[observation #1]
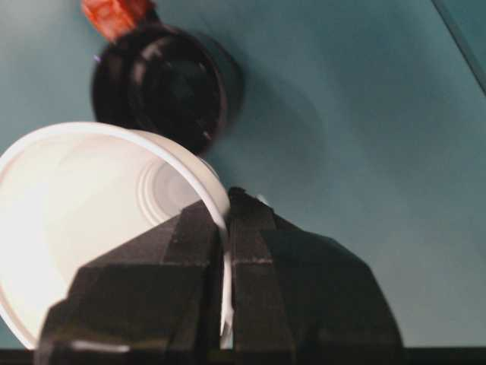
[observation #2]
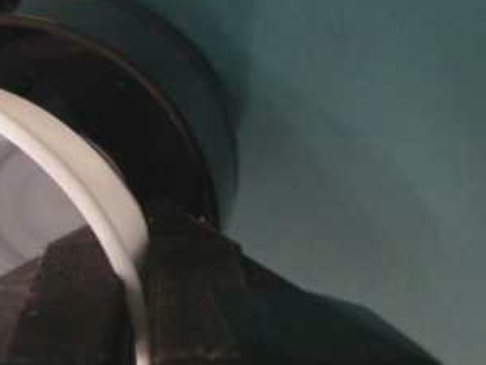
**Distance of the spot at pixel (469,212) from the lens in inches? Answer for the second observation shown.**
The depth of the spot at pixel (469,212) is 8.9 inches.

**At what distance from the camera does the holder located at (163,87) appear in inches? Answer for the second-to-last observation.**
The camera depth at the holder located at (163,87) is 11.0 inches.

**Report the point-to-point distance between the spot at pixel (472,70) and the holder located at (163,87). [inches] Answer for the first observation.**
In the real scene, the spot at pixel (472,70) and the holder located at (163,87) are separated by 7.0 inches, point to point.

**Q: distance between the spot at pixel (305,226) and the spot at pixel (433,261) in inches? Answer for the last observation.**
The straight-line distance between the spot at pixel (305,226) and the spot at pixel (433,261) is 1.2 inches.

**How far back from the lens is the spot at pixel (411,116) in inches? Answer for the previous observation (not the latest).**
The camera depth at the spot at pixel (411,116) is 11.0 inches.

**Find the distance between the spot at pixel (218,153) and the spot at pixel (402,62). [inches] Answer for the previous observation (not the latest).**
The direct distance between the spot at pixel (218,153) and the spot at pixel (402,62) works out to 4.9 inches.

